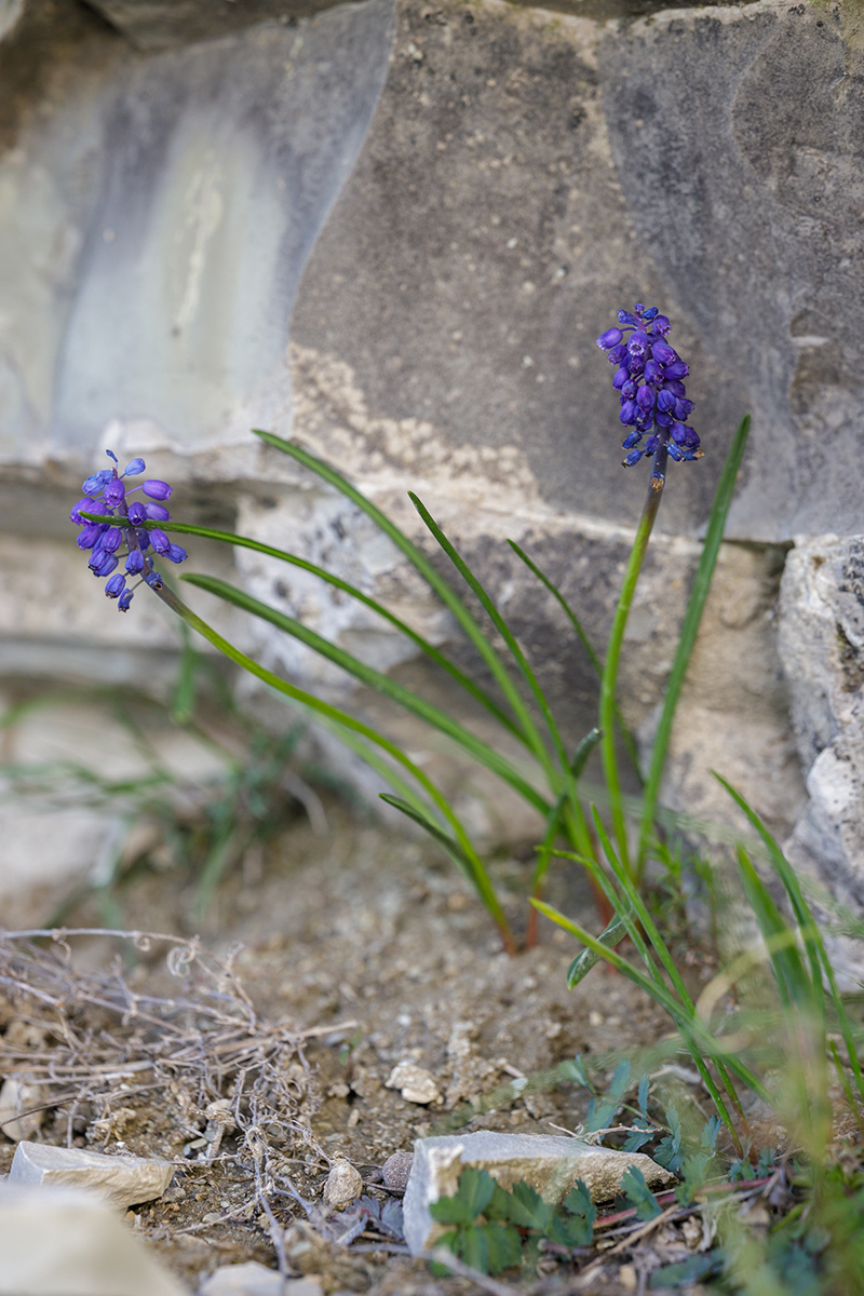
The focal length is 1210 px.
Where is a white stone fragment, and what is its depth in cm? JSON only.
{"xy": [509, 1169], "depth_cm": 25.1}
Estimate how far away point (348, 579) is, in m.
0.353
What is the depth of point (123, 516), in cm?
28.6
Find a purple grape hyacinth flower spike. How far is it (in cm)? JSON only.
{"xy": [650, 390], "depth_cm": 28.5}
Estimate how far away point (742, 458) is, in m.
0.325
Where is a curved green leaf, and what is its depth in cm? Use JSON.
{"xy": [377, 683], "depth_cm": 32.9}
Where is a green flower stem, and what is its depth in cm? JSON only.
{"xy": [616, 656], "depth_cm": 31.9}
